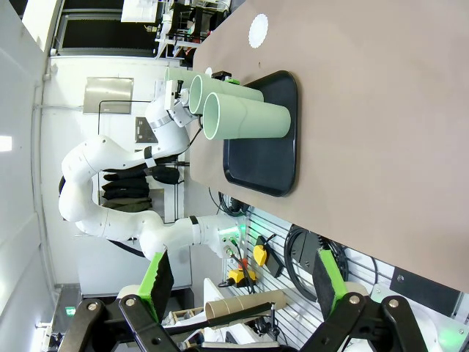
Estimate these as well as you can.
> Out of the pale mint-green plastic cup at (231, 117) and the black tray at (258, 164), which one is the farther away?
The black tray is farther.
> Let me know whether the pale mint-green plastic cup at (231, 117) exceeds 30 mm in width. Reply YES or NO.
YES
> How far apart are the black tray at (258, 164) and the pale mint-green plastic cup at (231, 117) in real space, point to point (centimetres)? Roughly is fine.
I get 21 cm.
